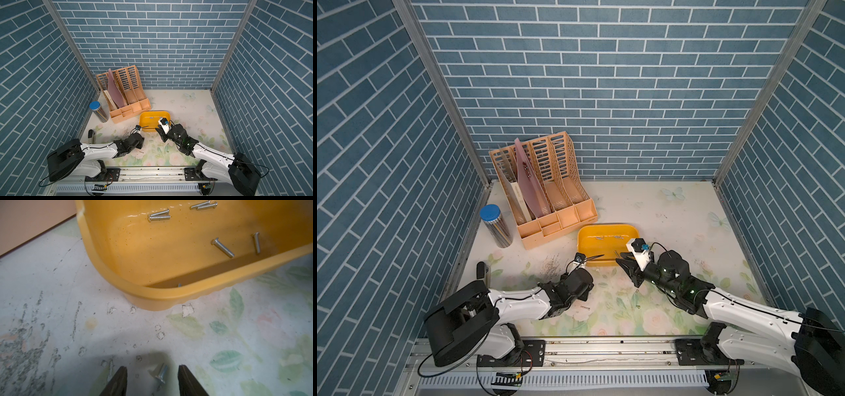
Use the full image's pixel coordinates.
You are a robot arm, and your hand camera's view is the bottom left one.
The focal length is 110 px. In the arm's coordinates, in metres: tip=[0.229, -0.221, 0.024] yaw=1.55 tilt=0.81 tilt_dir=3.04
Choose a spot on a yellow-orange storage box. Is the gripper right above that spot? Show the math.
Yellow-orange storage box: pixel (152, 294)
Where the gripper would land: (152, 363)
Gap right in the picture ~ -0.005 m
Gap up in the picture ~ 0.041 m
Picture right, in the arm's axes = (cos(yaw), sin(yaw)) = (cos(1.55), sin(1.55)) = (0.021, 1.000)
Picture up, in the arm's axes = (-sin(yaw), cos(yaw)) = (-1.000, 0.021)
Move = gap right * picture right + gap up * picture up = -0.005 * (0.021, 1.000) + 0.041 * (-1.000, 0.021) = (-0.041, -0.004) m
Target = tip + move = (0.229, -0.221) + (-0.041, -0.004) = (0.188, -0.225) m
Distance to move = sqrt((-0.041)**2 + (-0.004)**2) = 0.041 m
Lined up (within 0.02 m)? 0.041 >= 0.02, so no
